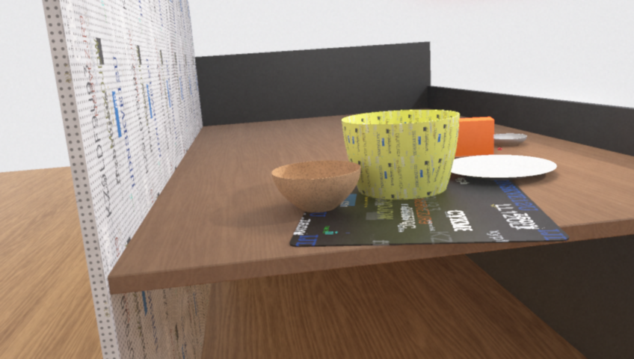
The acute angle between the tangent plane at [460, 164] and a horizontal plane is 15 deg.
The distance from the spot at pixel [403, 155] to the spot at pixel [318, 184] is 7 inches.
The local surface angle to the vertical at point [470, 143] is 0 deg.
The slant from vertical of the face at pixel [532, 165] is 73 deg.
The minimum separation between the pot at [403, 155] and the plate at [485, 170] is 1 inch.
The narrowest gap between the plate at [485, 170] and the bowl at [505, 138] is 8 inches.
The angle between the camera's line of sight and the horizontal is 13 deg.
